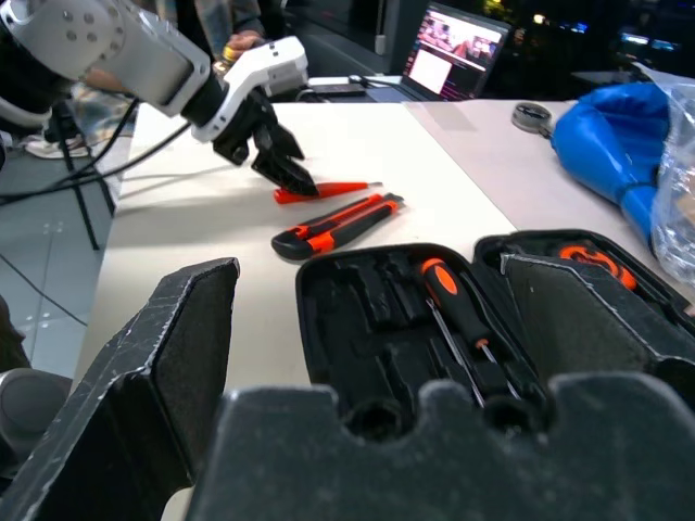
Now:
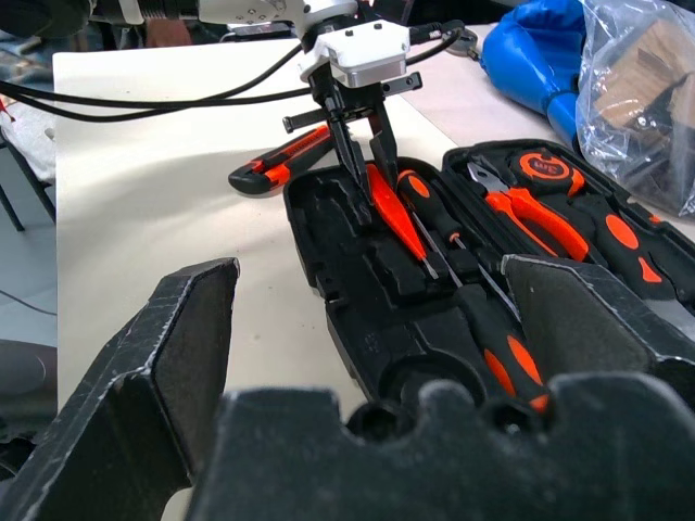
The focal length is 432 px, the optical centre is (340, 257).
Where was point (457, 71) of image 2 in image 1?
[527, 148]
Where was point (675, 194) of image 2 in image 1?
out of view
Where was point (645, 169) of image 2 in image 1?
out of view
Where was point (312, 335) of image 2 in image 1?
hidden
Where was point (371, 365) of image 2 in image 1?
hidden
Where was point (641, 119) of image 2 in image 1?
out of view
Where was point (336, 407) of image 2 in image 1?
on the gripper
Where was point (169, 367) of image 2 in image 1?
on the gripper
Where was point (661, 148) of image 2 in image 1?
out of view
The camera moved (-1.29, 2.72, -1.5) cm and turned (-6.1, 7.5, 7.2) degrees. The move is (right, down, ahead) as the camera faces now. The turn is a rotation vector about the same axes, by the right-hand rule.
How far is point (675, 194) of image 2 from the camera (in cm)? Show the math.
Match in image 1: out of view, so can't triangulate
Depth by eye ≈ 38.2 cm
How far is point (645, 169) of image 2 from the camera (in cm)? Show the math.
Match in image 1: out of view, so can't triangulate
Depth by eye ≈ 37.9 cm
